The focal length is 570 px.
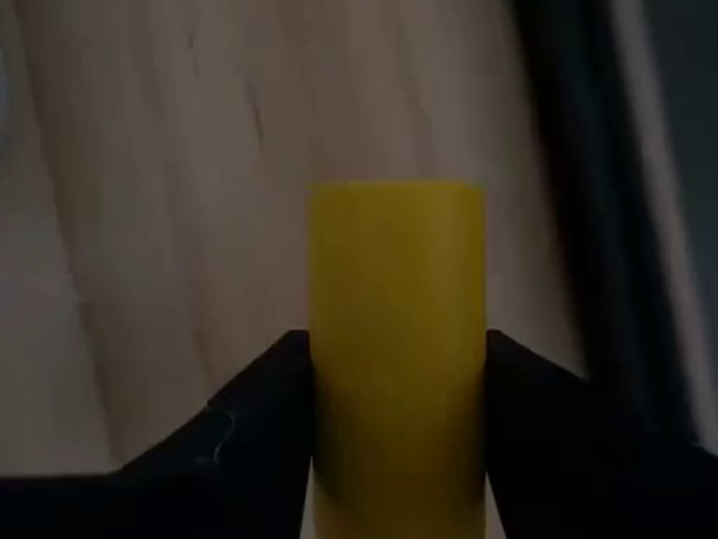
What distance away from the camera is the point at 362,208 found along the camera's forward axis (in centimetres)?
7.9

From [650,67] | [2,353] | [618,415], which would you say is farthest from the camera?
[650,67]

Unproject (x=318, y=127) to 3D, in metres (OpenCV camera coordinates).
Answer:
(-0.011, -0.038, 0.150)

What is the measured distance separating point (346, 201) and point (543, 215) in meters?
0.097

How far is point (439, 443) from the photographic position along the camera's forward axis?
0.271 ft

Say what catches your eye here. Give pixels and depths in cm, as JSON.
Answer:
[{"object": "yellow bar", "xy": [397, 341], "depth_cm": 8.0}]

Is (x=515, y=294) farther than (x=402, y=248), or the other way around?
(x=515, y=294)

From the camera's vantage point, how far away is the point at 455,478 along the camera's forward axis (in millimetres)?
84

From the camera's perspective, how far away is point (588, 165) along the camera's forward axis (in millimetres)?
149

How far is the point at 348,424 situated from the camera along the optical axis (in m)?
0.084

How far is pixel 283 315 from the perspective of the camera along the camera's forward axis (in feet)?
0.488

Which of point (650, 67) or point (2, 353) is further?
point (650, 67)

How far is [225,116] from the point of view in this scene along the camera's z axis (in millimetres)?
145

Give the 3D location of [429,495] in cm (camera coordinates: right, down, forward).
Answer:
(1.0, 3.2, 8.3)

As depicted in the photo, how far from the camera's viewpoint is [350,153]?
0.151 m

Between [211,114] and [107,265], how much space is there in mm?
46

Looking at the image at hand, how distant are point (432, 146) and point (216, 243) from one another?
6.3cm
